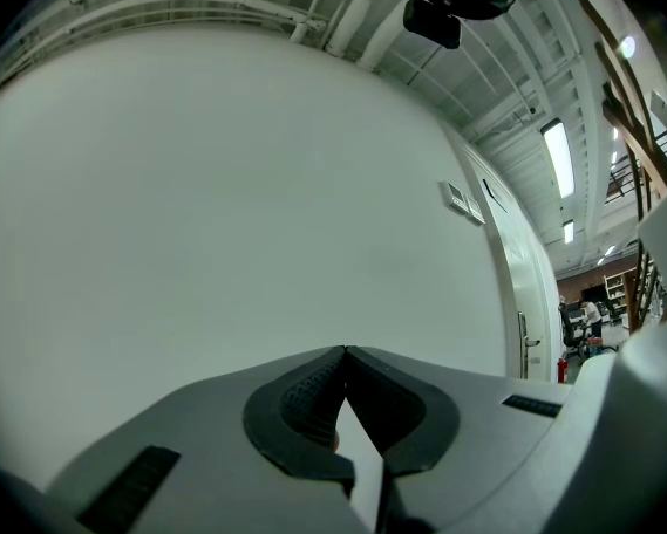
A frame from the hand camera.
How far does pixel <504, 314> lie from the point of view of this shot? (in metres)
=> ~0.409 m.
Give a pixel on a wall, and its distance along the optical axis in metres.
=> <202, 199>, 0.180 m
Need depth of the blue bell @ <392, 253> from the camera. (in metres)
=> No blue bell in view, so I can't say.
